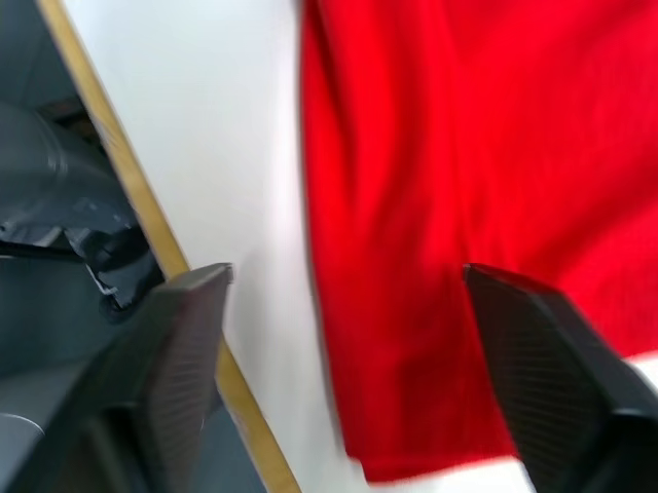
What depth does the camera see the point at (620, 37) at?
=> 0.121 metres
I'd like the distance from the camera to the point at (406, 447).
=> 0.103 metres
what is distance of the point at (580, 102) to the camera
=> 0.117 metres
